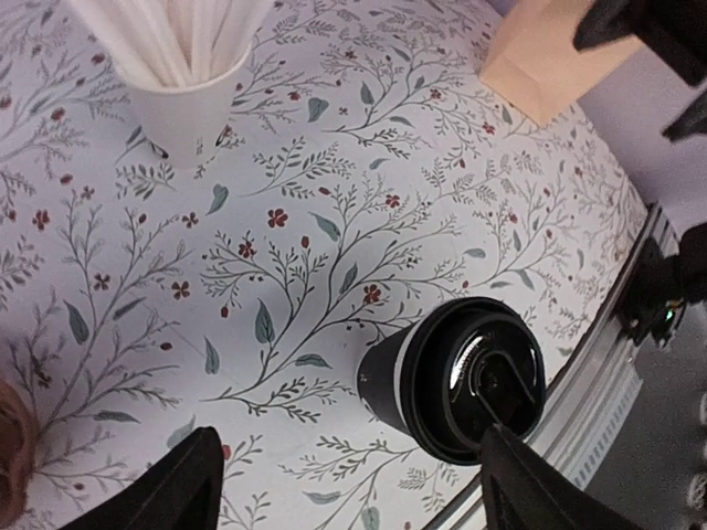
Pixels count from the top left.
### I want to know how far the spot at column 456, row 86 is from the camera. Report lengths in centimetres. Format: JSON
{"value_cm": 41.5}

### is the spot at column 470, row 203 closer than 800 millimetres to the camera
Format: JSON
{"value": true}

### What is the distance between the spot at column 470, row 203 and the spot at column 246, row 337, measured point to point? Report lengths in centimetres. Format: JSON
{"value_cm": 24.5}

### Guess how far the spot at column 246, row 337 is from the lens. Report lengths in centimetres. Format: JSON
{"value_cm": 25.8}

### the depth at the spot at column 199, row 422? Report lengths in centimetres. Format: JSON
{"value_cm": 23.0}

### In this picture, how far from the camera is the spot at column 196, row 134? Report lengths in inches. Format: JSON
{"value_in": 9.1}

